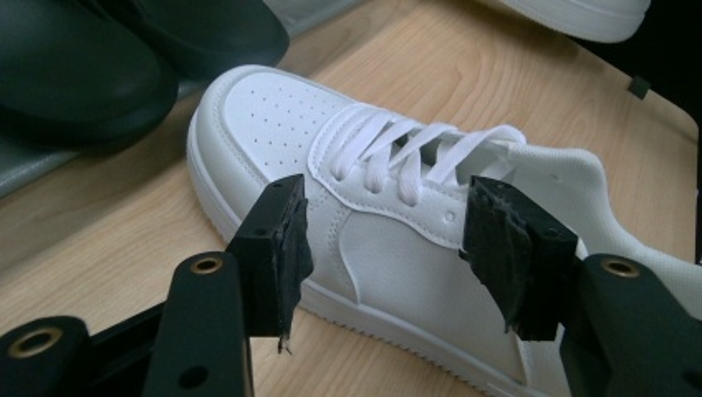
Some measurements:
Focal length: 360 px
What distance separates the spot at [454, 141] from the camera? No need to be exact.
It's 157 millimetres away.

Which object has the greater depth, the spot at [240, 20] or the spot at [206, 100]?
The spot at [240, 20] lies farther out.

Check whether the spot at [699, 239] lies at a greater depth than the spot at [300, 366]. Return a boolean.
True

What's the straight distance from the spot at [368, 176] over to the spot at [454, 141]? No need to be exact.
Best guess: 42 millimetres.

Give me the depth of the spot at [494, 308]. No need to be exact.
About 137 millimetres.

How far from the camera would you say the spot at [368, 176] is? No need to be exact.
I'd estimate 150 millimetres.

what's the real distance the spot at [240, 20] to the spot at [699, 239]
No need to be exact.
Straight line: 414 millimetres.

